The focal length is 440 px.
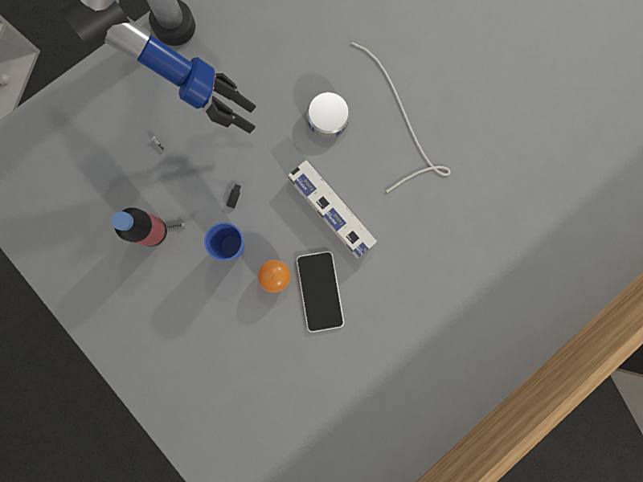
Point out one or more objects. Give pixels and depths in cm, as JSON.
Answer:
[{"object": "bottle", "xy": [139, 226], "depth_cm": 74.3}, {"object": "box", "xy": [331, 209], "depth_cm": 84.1}, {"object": "phone", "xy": [320, 292], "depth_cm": 85.6}, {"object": "plug", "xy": [234, 196], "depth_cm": 86.6}]

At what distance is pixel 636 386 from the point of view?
146.4 cm

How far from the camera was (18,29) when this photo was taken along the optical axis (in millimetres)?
1609

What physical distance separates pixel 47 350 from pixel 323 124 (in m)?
1.28

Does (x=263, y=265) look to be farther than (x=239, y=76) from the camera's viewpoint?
No

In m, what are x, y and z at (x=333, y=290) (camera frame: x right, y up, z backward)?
(0.024, -0.096, -0.858)

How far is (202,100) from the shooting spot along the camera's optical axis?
0.71 m

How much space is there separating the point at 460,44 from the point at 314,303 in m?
0.62

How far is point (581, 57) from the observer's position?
938 mm

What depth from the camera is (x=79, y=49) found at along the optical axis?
1611 mm

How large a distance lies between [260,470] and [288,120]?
26.76 inches

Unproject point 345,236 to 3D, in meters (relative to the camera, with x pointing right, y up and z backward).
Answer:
(0.045, 0.008, -0.837)

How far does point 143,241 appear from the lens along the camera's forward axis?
0.78 metres

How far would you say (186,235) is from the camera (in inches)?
33.99

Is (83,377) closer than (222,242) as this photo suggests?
No

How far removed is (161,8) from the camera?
2.635 feet

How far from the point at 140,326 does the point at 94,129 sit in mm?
399

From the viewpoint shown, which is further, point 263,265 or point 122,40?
point 263,265
